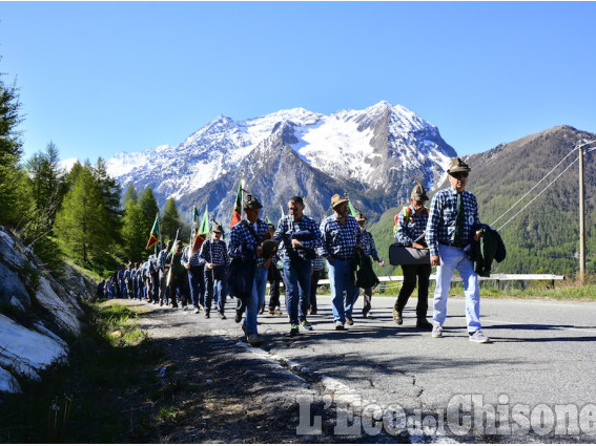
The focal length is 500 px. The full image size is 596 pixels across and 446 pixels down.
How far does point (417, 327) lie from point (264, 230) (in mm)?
2930

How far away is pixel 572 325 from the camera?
293 inches

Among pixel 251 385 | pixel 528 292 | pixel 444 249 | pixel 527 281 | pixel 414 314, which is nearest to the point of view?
pixel 251 385

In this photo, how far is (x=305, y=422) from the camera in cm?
337

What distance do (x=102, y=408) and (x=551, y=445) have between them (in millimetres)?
3761

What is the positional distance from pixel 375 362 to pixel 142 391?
8.27 ft

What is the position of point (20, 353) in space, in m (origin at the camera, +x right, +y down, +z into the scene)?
(-3.06, 1.44, 5.59)

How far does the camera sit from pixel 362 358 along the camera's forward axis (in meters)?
5.44

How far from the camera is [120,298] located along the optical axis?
3378cm

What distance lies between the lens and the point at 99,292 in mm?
38117

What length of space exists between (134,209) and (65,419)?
229 feet

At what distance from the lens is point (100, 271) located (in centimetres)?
5262

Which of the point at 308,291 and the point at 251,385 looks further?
the point at 308,291

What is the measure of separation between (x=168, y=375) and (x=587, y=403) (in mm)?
4368

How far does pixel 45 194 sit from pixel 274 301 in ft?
161

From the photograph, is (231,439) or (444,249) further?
(444,249)

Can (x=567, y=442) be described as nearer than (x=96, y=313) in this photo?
Yes

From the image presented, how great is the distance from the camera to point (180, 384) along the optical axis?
5.19m

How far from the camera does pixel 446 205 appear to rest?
650 cm

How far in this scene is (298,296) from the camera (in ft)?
26.4

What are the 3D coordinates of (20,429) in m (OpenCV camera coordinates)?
(-2.07, 1.55, 3.78)

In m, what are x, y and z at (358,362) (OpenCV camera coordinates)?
(0.64, 1.46, 5.20)

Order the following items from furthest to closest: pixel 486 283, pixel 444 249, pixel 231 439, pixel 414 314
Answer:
1. pixel 486 283
2. pixel 414 314
3. pixel 444 249
4. pixel 231 439
